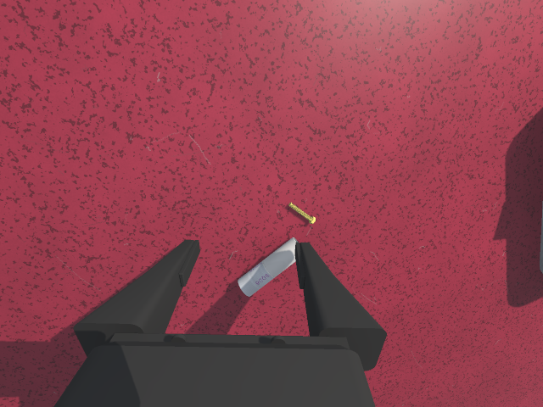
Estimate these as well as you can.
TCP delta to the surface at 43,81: 3.9 inches to the left, 3.7 inches up, 0.4 inches forward
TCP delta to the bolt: 1.5 inches to the right, 0.5 inches up, 0.8 inches forward
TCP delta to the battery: 0.5 inches to the right, 0.8 inches down, 0.1 inches forward
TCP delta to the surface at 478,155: 6.7 inches to the right, 1.7 inches up, 2.1 inches forward
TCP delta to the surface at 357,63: 2.6 inches to the right, 4.1 inches up, 1.6 inches forward
